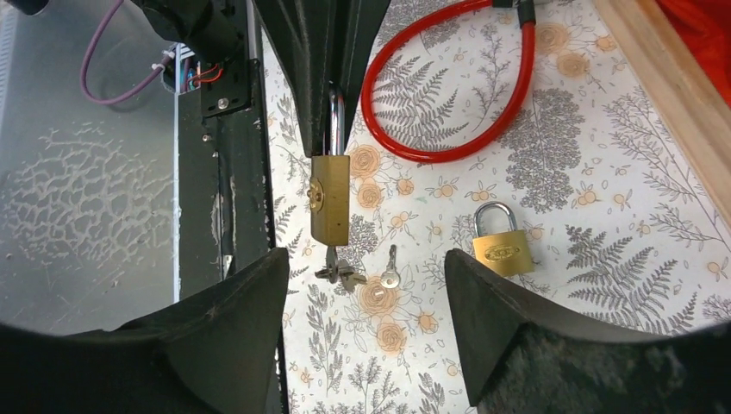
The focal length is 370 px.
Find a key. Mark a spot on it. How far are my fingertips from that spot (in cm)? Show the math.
Where the fingertips would meet: at (367, 257), depth ~ 14.9 cm
Key: at (389, 276), depth ~ 37.9 cm
Ahead = object depth - fingertip depth = 37.9 - 14.9 = 23.0 cm
Right of the fingertips ~ 2.1 cm
Down from the fingertips ~ 4.8 cm
Distance = sqrt(ahead**2 + right**2 + down**2) = sqrt(23.0**2 + 2.1**2 + 4.8**2) = 23.6 cm
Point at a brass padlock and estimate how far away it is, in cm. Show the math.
Pixel: (501, 249)
Edges: (473, 246), (524, 233)
Size in pixels = sqrt((524 - 473)**2 + (246 - 233)**2) = 53 px
Actual size ~ 4.7 cm
Depth = focal length * actual size / size in pixels = 370 * 4.7 / 53 = 32.8 cm
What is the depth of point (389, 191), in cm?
40.0
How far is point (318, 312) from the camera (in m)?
0.39
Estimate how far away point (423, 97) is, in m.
0.42
